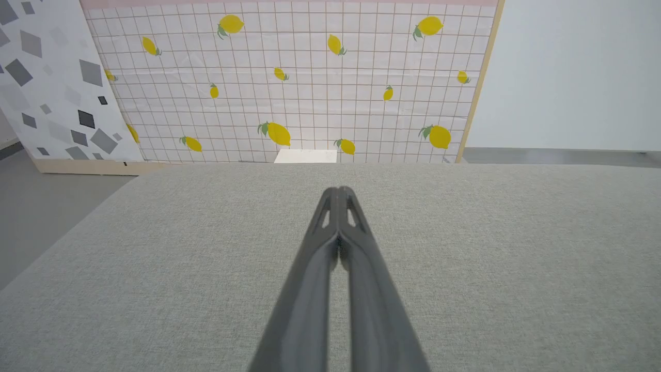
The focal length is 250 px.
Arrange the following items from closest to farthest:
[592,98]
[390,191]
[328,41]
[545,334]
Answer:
1. [545,334]
2. [390,191]
3. [328,41]
4. [592,98]

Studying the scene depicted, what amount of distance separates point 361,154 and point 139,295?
815mm

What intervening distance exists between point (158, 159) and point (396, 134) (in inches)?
36.91

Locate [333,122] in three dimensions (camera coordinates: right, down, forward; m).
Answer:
(0.022, -0.190, 0.903)

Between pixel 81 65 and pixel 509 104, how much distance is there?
157.9cm

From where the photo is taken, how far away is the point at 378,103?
0.86 m

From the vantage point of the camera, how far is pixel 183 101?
0.88m

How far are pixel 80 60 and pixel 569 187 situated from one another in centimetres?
133.0

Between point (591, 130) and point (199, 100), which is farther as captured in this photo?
point (591, 130)

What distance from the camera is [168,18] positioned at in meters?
0.74

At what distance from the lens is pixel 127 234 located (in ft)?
1.02

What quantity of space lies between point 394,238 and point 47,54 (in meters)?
1.24

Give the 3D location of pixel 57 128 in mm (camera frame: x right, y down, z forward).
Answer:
(-1062, -185, 954)

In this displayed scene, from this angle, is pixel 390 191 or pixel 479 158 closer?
pixel 390 191

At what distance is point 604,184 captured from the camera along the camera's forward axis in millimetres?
375

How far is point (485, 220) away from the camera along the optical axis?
11.97 inches

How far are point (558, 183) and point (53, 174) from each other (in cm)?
174.2

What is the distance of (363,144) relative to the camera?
3.087 feet

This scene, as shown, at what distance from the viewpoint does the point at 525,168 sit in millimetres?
429

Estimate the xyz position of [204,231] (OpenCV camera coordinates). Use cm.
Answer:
(-14.9, 6.7, 30.7)

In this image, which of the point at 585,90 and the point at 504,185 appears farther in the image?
the point at 585,90

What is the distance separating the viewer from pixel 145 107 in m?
0.90

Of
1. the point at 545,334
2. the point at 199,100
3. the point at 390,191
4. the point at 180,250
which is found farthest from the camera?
the point at 199,100
